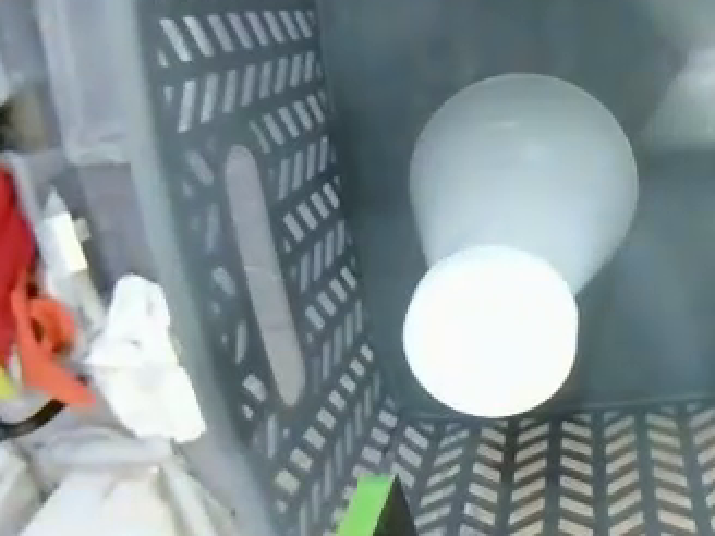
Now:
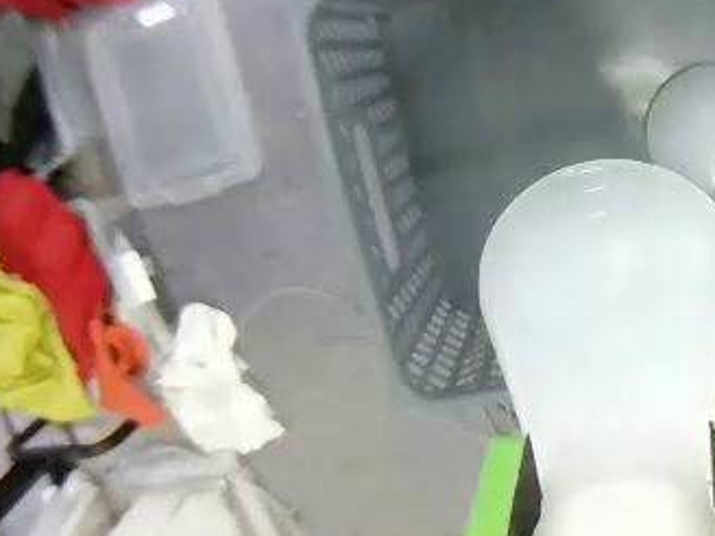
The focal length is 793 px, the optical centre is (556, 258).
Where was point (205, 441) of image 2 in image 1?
[137, 425]
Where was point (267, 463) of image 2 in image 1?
[202, 454]
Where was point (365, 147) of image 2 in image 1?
[247, 189]
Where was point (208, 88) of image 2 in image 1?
hidden
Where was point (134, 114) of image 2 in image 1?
[78, 58]
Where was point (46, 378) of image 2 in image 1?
out of view
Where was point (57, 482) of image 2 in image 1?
out of view
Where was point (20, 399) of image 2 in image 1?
out of view
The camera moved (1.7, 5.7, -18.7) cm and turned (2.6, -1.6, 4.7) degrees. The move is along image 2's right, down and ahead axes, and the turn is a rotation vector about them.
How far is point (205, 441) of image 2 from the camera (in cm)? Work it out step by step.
Match in image 1: (137, 425)
Lens distortion: too large to triangulate
Estimated depth ≈ 152.1 cm
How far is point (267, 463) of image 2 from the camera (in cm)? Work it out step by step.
Match in image 1: (202, 454)
Lens distortion: too large to triangulate
Estimated depth ≈ 157.8 cm
